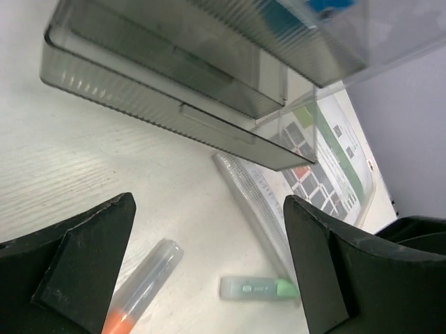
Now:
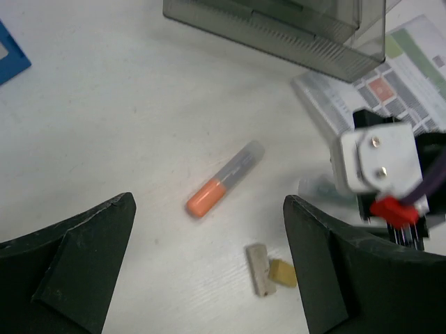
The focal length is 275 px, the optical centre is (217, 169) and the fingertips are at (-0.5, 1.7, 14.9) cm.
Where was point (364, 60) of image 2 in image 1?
[296, 159]
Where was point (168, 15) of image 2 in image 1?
[50, 82]
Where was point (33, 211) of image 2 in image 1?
out of view
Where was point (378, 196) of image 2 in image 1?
out of view
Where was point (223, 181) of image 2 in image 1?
[131, 312]
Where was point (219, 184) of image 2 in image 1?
[126, 317]
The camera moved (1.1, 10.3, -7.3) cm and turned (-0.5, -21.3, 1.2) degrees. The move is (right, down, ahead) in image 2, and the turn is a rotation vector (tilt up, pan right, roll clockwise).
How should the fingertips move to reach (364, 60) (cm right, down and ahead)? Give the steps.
In image 1: (296, 159)
Lens distortion: small
Corrected for the turn = (296, 159) rotated by (0.5, 21.3, -1.2) degrees = (426, 151)
Disparity in y = 151 - 60 = 91 px
Pixels from centre = 151 - 169 = -18 px
Depth = (focal length * move down - pixels from centre * move ahead) / disparity = (275 * 10.3 - (-18) * (-7.3)) / 91 = (2832.5 - 131.4) / 91 = 2701.1 / 91 = 29.7 cm
Right of the camera: about 16.0 cm
Down from the camera: about -11.9 cm
From the fingertips = (right, down, depth) - fingertips = (16.0, -11.9, 29.7) - (-0.5, 1.7, 14.9) = (16.5, -13.6, 14.8) cm
Would closing now pinch that exact spot? no
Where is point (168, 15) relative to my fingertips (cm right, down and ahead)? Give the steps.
In image 1: (50, 82)
Lens distortion: small
Corrected for the turn = (50, 82) rotated by (0.5, 21.3, -1.2) degrees = (167, 93)
Disparity in y = 93 - 15 = 78 px
Pixels from centre = 93 - 169 = -76 px
Depth = (focal length * move down - pixels from centre * move ahead) / disparity = (275 * 10.3 - (-76) * (-7.3)) / 78 = (2832.5 - 554.8) / 78 = 2277.7 / 78 = 29.2 cm
Right of the camera: about -5.2 cm
Down from the camera: about -16.6 cm
From the fingertips = (right, down, depth) - fingertips = (-5.2, -16.6, 29.2) - (-0.5, 1.7, 14.9) = (-4.7, -18.3, 14.3) cm
Would closing now pinch that exact spot? no
